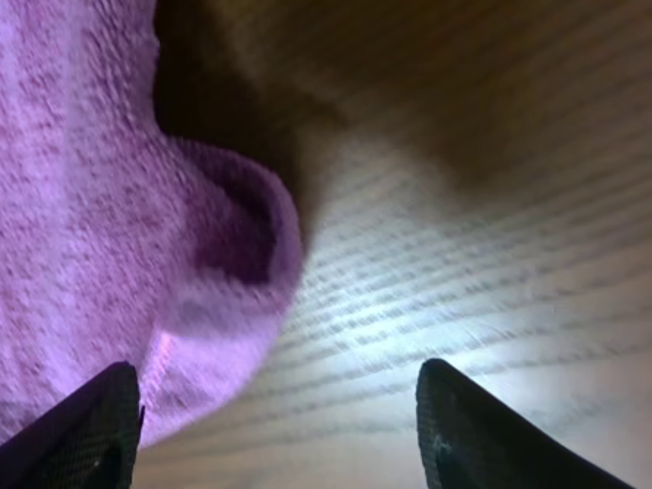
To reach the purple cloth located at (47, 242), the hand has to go left.
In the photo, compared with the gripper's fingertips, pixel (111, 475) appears lower.
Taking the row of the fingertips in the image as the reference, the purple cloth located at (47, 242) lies above it.
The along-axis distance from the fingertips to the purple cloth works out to 4.1 cm.
